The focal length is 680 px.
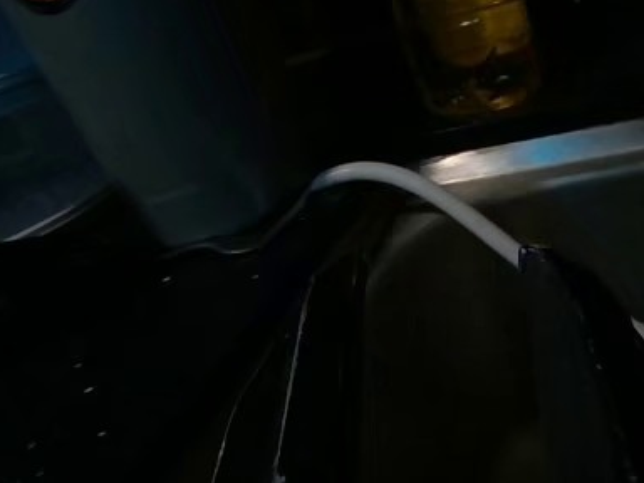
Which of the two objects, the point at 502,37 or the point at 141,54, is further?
the point at 502,37

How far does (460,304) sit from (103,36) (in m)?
0.22

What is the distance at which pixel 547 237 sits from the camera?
0.36 meters

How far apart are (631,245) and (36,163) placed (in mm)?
380

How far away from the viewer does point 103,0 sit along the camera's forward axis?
0.987ft

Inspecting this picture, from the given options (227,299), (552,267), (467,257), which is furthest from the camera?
(467,257)

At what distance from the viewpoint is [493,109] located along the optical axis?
395 mm

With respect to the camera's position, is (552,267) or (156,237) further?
(156,237)

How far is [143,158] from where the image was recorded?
339 millimetres

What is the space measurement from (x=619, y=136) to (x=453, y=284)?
0.386 feet

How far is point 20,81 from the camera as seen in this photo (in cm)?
44.1

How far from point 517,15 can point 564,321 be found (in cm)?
33.0

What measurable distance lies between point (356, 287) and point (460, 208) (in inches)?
10.33

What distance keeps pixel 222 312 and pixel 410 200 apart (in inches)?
5.12

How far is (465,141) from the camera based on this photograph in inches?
15.35

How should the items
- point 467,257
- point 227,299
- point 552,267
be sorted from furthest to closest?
point 467,257
point 227,299
point 552,267

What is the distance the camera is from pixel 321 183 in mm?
372

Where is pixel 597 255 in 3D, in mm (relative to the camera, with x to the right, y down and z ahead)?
(151, 8, 358)

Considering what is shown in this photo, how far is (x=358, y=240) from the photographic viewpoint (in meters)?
0.35

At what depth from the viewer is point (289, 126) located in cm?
36.0

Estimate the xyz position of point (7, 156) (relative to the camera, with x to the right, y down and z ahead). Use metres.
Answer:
(-0.205, -0.057, 0.460)

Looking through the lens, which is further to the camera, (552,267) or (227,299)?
(227,299)

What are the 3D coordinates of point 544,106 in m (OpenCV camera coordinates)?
(0.130, -0.079, 0.377)
